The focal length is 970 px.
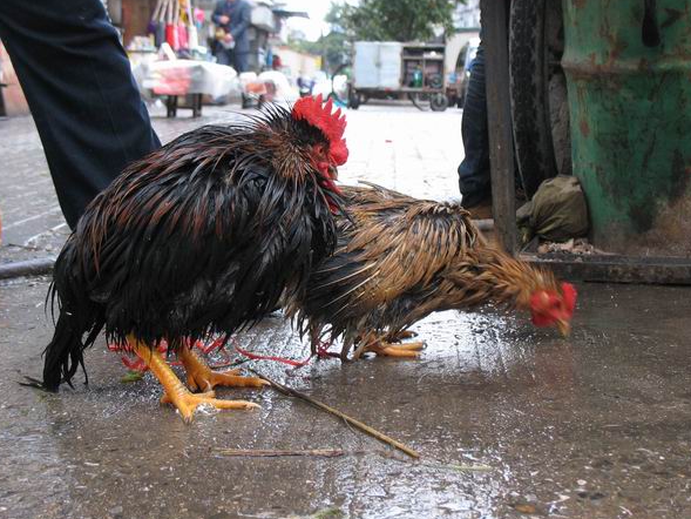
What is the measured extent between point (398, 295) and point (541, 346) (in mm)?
547

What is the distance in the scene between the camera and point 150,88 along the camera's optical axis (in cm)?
1405

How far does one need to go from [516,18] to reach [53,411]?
9.79 ft

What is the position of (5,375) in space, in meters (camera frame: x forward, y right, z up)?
(2.85, -1.00, -0.34)

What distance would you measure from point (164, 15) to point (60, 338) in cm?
1847

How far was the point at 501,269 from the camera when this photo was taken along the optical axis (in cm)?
323

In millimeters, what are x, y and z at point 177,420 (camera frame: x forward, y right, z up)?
(2512, -433, -417)

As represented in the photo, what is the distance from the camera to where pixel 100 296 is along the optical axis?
254cm

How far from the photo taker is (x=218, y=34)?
19.2 meters

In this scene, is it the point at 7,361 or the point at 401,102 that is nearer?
the point at 7,361

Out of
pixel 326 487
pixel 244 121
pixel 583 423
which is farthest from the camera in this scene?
pixel 244 121

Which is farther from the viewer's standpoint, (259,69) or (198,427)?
(259,69)

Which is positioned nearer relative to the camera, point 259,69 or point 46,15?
point 46,15

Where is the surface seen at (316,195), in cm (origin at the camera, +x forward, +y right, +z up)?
(266, -8, 18)

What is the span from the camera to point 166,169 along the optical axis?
256 cm

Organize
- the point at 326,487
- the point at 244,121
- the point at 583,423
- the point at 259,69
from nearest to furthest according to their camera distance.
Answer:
the point at 326,487
the point at 583,423
the point at 244,121
the point at 259,69

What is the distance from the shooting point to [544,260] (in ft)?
13.0

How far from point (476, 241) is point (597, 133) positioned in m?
1.02

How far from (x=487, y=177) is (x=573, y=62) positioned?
1.21 metres

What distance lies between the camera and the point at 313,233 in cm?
265

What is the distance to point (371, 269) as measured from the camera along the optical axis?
9.63ft

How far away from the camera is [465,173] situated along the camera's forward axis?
5145 mm

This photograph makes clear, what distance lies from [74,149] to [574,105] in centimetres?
206
